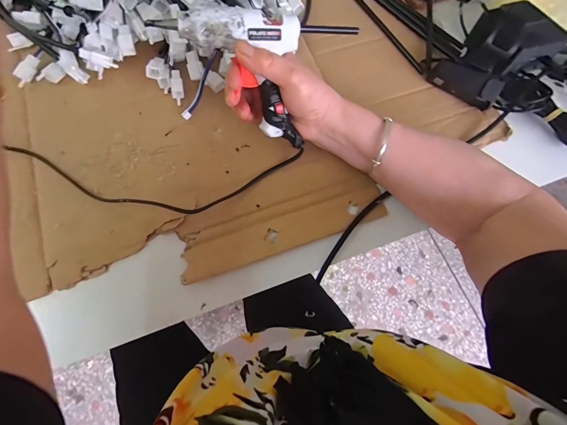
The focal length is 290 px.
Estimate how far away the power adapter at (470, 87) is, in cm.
34.5
